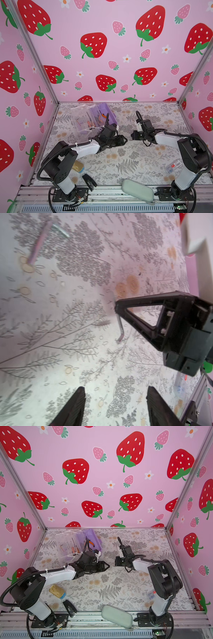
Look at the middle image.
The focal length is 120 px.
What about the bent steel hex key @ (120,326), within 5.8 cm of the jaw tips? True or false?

False.

